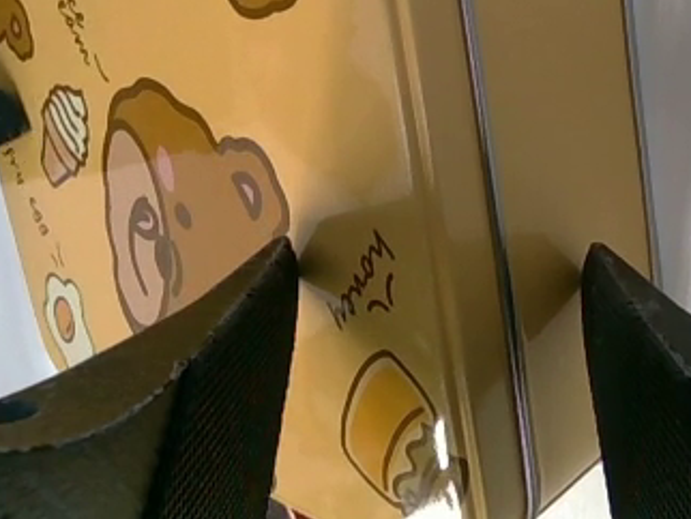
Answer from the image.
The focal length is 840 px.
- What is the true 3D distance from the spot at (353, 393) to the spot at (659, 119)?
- Estimated: 77mm.
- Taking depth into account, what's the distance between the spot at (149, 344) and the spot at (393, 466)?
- My estimate is 63mm.
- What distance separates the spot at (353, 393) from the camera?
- Looks like 153mm.
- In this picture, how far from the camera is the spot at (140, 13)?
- Close to 166mm.
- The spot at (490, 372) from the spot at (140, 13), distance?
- Estimated: 96mm.
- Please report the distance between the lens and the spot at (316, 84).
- 132mm, roughly.
